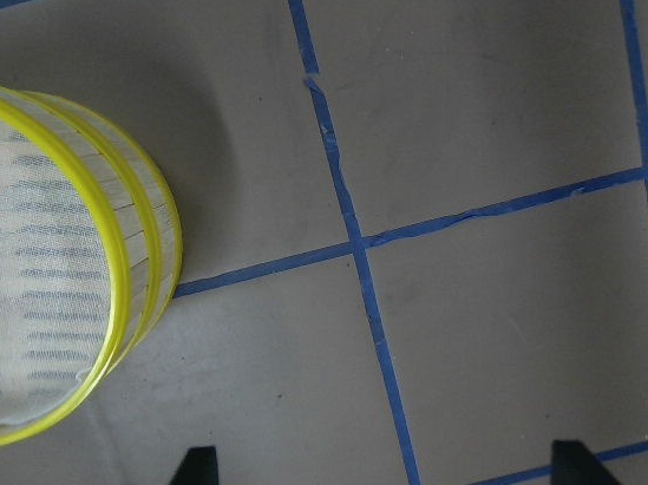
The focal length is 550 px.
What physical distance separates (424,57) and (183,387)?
0.326 m

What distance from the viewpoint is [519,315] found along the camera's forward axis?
44.4 cm

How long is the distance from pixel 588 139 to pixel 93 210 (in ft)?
1.167

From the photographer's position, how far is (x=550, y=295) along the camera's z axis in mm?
441

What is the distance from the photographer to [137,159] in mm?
386

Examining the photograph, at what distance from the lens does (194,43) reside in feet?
1.330

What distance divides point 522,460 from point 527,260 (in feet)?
0.595

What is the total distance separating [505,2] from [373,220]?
0.614 feet

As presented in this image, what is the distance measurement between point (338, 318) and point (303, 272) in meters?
0.048

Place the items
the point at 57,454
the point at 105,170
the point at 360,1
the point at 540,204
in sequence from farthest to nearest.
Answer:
the point at 57,454 → the point at 540,204 → the point at 360,1 → the point at 105,170

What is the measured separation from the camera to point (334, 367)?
453 millimetres

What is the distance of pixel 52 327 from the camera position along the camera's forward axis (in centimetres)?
35.7

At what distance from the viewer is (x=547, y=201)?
0.427 meters

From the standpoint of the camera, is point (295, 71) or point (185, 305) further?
point (185, 305)

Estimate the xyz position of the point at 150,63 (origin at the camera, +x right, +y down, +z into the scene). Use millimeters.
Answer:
(-127, -132, 408)

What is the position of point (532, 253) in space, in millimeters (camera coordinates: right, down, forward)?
(169, 9, 435)

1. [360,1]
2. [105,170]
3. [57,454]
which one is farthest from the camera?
[57,454]

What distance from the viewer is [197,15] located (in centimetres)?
40.2

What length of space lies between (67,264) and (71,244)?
1.3 cm

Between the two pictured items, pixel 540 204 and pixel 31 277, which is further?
pixel 540 204

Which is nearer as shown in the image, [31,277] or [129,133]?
[31,277]

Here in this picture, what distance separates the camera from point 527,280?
0.439m

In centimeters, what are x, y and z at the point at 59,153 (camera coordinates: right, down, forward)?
(-14.2, -4.8, 29.9)
